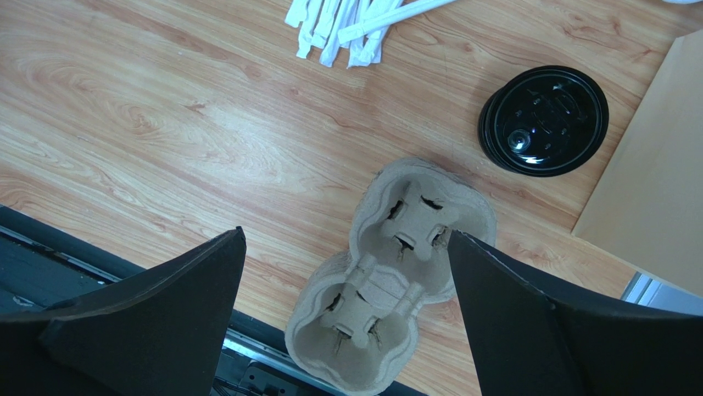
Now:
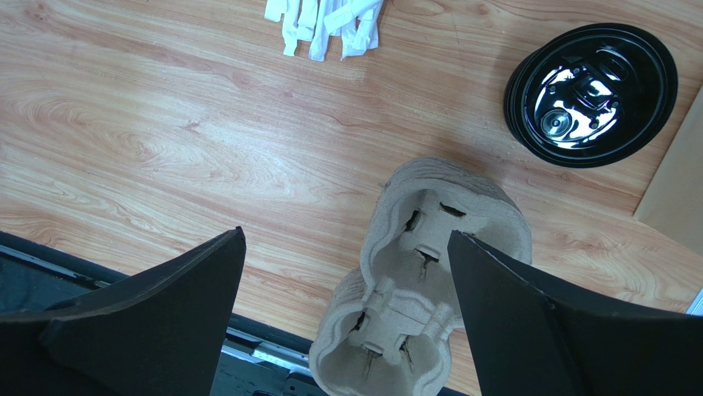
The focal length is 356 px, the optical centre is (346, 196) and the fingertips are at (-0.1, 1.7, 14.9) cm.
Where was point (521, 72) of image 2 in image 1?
[494, 98]
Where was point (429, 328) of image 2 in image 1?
[400, 305]
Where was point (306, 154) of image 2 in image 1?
[302, 147]
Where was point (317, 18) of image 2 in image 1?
[331, 30]
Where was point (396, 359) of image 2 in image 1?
[363, 343]
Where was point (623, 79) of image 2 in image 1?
[571, 112]
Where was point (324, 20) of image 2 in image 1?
[338, 33]
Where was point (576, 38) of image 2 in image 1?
[538, 74]
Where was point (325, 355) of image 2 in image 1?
[302, 326]
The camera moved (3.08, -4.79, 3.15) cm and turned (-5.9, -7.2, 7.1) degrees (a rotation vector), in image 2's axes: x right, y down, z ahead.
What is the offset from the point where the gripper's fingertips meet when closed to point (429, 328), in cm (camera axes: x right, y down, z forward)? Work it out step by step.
Match in image 1: (400, 305)
Lens distortion: small
With the camera's turn undone = (400, 305) rotated by (5.9, 7.2, -7.1) degrees = (456, 258)
Disparity in y = 258 - 328 = -70 px
Pixels from centre = 258 - 196 = 62 px
Depth = (focal length · move down - pixels from centre · move ahead) / disparity = (356 · (-4.79) - 62 · 3.15) / (-70) = (-1705.24 - 195.3) / (-70) = -1900.54 / (-70) = 27.2 cm
Right of the camera = (x - centre x) · depth / focal length = (429 - 346) · 27.2 / 356 = 6.3 cm
Down from the camera = (y - centre y) · depth / focal length = (328 - 196) · 27.2 / 356 = 10.1 cm
From the fingertips = (right, down, depth) - fingertips = (6.3, 10.1, 27.2) - (-0.1, 1.7, 14.9) = (6.4, 8.4, 12.3) cm
Between the fingers? no
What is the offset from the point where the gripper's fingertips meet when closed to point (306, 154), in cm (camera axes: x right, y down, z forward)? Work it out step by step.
Match in image 1: (302, 147)
Lens distortion: small
With the camera's turn undone = (302, 147) rotated by (5.9, 7.2, -7.1) degrees = (338, 113)
Disparity in y = 113 - 154 = -41 px
Pixels from centre = 113 - 196 = -83 px
Depth = (focal length · move down - pixels from centre · move ahead) / disparity = (356 · (-4.79) - (-83) · 3.15) / (-41) = (-1705.24 - (-261.45)) / (-41) = -1443.79 / (-41) = 35.2 cm
Right of the camera = (x - centre x) · depth / focal length = (306 - 346) · 35.2 / 356 = -4.0 cm
Down from the camera = (y - centre y) · depth / focal length = (154 - 196) · 35.2 / 356 = -4.2 cm
From the fingertips = (right, down, depth) - fingertips = (-4.0, -4.2, 35.2) - (-0.1, 1.7, 14.9) = (-3.9, -5.9, 20.3) cm
Between the fingers? no
